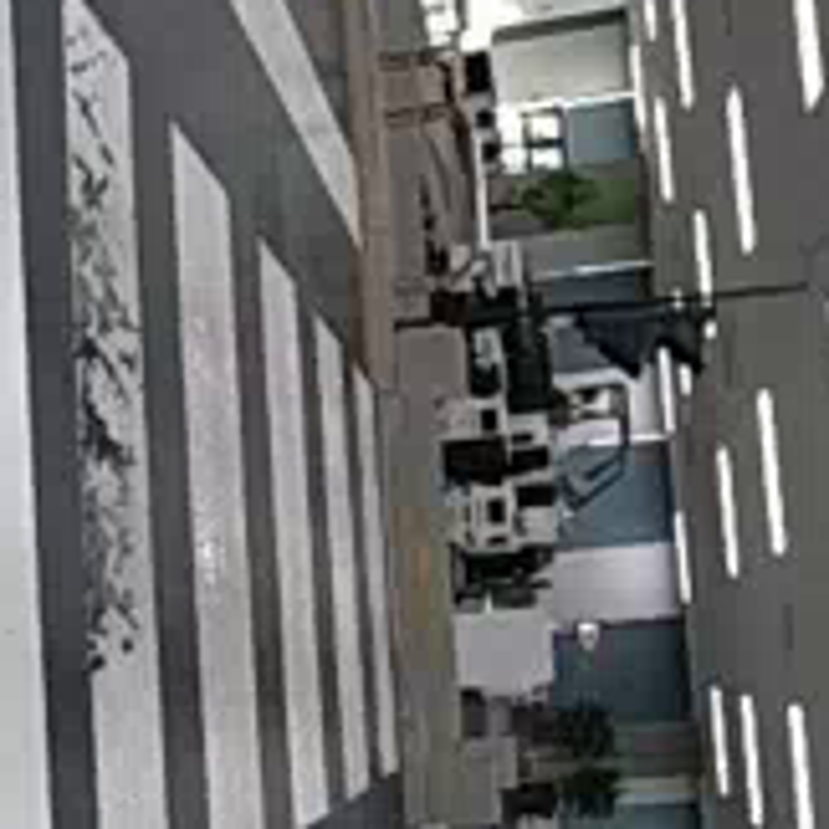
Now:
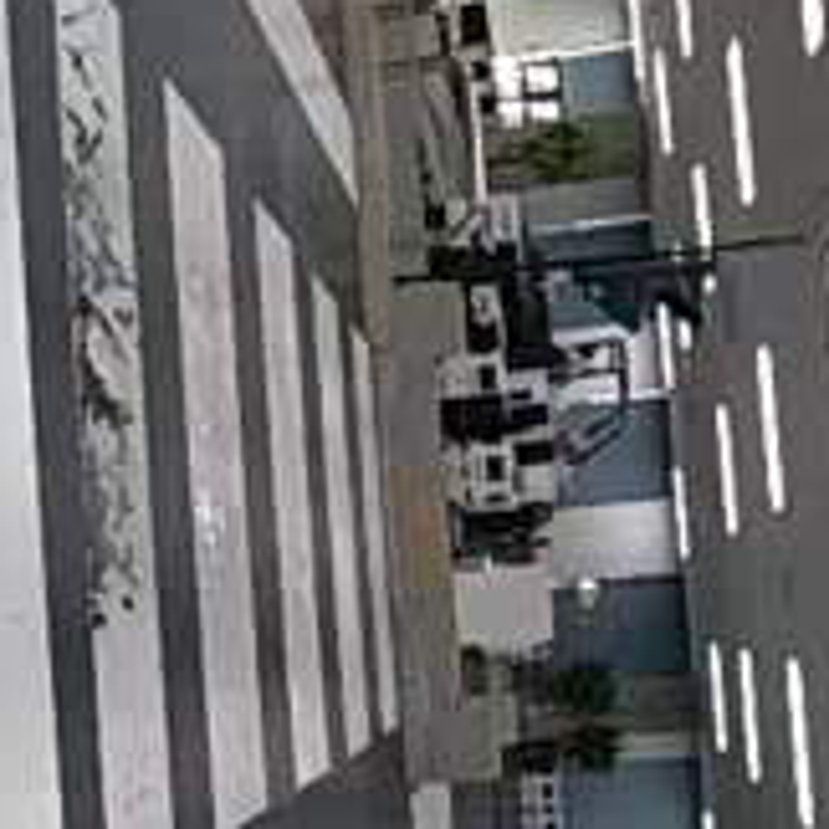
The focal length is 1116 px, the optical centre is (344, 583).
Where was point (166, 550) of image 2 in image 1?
[166, 591]
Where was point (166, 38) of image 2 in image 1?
[173, 87]
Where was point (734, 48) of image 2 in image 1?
[733, 96]
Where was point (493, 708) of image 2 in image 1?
[493, 751]
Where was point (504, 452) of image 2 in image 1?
[505, 494]
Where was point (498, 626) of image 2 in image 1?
[498, 668]
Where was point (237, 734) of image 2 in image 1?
[236, 776]
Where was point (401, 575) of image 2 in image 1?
[401, 616]
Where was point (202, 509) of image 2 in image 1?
[203, 550]
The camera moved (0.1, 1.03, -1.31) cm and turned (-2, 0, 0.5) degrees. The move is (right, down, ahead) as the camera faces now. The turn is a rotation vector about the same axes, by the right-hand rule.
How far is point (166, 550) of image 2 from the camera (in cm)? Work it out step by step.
Match in image 1: (166, 591)
Lens distortion: small
Without the rotation = (166, 591) rotated by (2, 0, -0.5) degrees = (166, 554)
Disparity in y = 554 - 550 = 4 px, too small to triangulate
Estimated depth ≈ 295.3 cm
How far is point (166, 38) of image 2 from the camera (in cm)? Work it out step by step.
Match in image 1: (173, 87)
Lens distortion: small
Without the rotation = (173, 87) rotated by (2, 0, -0.5) degrees = (166, 41)
Disparity in y = 41 - 38 = 3 px, too small to triangulate
Estimated depth ≈ 330.9 cm
